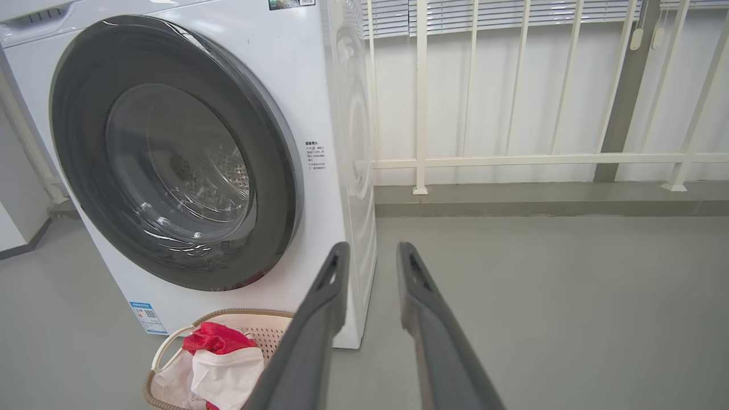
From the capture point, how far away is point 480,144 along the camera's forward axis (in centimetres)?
132.9

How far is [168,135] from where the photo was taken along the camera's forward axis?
0.524 m

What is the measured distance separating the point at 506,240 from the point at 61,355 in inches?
58.17

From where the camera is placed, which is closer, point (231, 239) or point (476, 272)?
point (231, 239)

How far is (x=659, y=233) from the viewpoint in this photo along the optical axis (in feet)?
3.433

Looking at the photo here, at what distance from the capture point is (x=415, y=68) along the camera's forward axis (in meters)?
1.237

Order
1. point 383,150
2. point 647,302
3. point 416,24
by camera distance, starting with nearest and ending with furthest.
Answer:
point 647,302
point 416,24
point 383,150

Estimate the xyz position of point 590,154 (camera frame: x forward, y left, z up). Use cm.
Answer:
(123.7, -102.6, 33.7)

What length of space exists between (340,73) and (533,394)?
28.22 inches

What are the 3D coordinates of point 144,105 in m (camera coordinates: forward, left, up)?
(0.496, 0.398, 0.224)

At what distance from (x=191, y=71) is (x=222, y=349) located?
1.509 ft

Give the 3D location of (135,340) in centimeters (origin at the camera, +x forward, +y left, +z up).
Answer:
(76.2, 63.9, -31.5)

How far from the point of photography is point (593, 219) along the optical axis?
119.5 cm

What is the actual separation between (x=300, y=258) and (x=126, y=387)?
539 millimetres

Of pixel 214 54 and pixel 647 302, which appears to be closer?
pixel 214 54

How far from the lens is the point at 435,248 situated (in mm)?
1087

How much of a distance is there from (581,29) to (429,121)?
67.8 cm

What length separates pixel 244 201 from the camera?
0.553m

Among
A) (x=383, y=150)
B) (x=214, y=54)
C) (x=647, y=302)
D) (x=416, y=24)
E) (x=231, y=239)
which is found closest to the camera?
(x=214, y=54)

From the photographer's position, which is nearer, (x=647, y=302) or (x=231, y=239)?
(x=231, y=239)

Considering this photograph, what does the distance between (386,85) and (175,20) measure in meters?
1.035

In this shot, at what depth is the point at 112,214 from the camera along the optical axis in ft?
1.811

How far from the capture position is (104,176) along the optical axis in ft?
1.761
